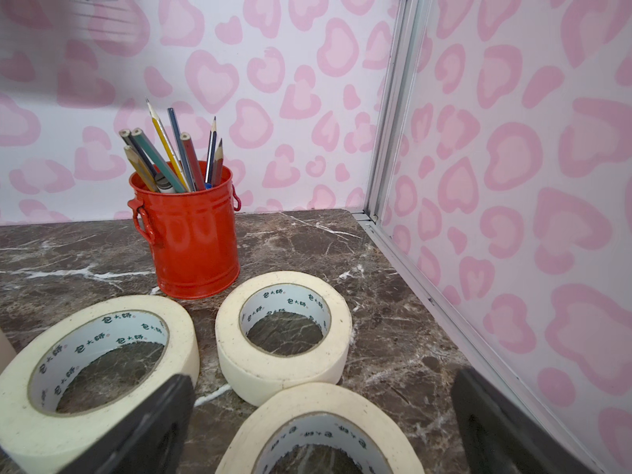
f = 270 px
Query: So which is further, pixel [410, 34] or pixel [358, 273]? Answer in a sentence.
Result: The more distant is pixel [410, 34].
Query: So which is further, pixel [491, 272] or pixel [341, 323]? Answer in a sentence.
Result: The more distant is pixel [491, 272].
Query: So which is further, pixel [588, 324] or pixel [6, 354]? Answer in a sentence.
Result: The more distant is pixel [588, 324].
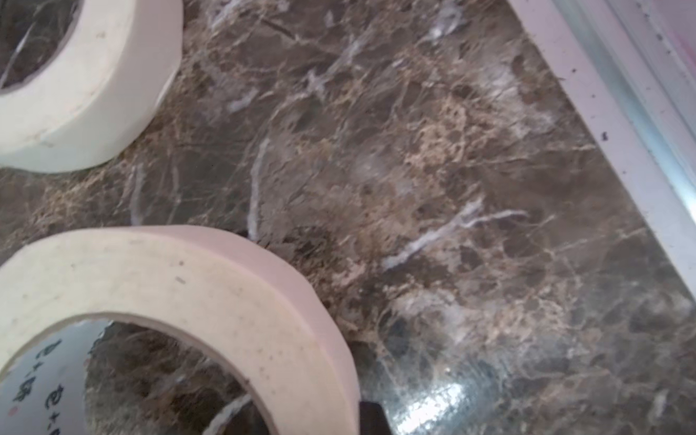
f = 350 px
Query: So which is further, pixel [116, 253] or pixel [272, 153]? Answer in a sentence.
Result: The more distant is pixel [272, 153].
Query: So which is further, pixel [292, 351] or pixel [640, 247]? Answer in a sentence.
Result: The more distant is pixel [640, 247].
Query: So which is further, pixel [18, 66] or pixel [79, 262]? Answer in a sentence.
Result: The more distant is pixel [18, 66].
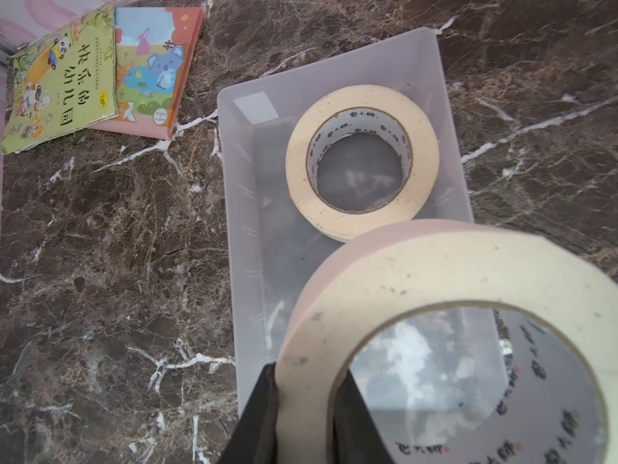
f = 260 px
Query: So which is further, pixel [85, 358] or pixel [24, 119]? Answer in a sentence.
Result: The more distant is pixel [24, 119].
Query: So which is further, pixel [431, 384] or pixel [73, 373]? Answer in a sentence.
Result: The more distant is pixel [73, 373].
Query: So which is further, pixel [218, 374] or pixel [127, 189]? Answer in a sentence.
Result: The more distant is pixel [127, 189].
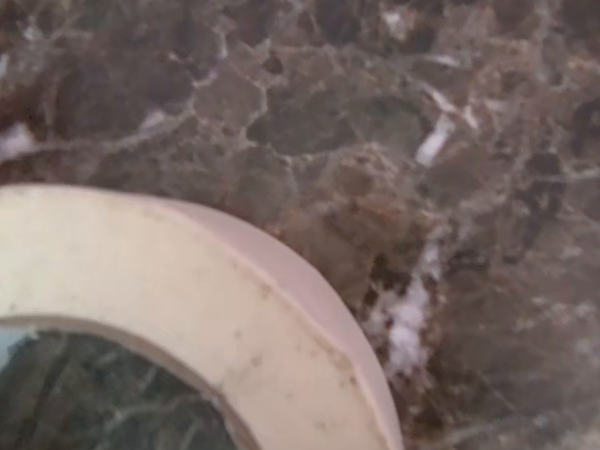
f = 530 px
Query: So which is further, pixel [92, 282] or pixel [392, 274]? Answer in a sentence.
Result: The more distant is pixel [392, 274].
